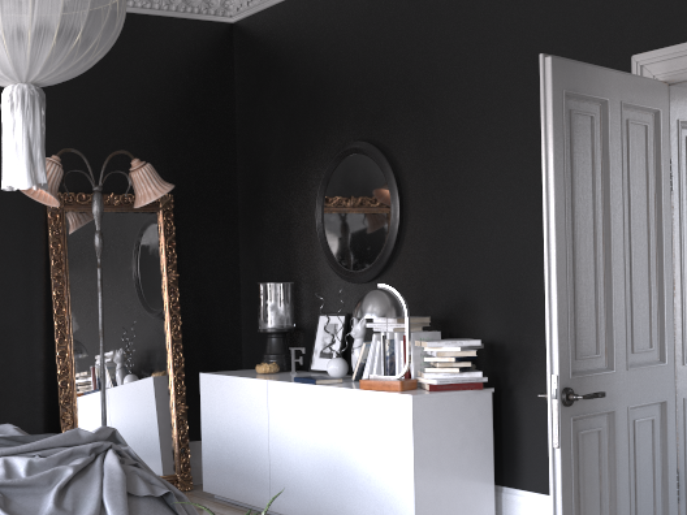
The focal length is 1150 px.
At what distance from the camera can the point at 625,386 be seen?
16.9ft

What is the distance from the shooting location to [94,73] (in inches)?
325

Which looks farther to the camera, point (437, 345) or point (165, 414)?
point (165, 414)

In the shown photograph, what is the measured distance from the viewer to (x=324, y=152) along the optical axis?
26.0 feet

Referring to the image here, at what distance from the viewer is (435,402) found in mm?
6187

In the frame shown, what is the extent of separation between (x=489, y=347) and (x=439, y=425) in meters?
0.63

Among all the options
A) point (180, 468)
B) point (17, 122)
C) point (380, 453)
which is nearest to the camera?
point (17, 122)

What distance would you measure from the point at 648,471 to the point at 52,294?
433 cm

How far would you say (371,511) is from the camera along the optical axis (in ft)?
21.0

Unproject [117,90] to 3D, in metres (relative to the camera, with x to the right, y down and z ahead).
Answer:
(-1.65, -1.22, 8.36)

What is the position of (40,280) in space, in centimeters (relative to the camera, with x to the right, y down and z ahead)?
(-213, 16, 797)

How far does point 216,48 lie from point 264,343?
229cm

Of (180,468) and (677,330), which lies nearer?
(677,330)

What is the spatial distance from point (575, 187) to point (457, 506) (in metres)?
2.13

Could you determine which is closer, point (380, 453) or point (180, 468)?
point (380, 453)

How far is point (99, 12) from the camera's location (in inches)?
160

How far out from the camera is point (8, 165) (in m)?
4.16

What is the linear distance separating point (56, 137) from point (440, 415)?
3.59 metres

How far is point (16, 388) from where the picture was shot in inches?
308

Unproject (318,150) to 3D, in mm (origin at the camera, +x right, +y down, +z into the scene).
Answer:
(-179, -736, 7987)

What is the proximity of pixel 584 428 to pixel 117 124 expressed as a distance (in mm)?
4653

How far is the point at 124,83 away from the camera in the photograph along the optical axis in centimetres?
839

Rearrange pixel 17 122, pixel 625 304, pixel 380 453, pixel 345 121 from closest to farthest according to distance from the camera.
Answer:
pixel 17 122
pixel 625 304
pixel 380 453
pixel 345 121
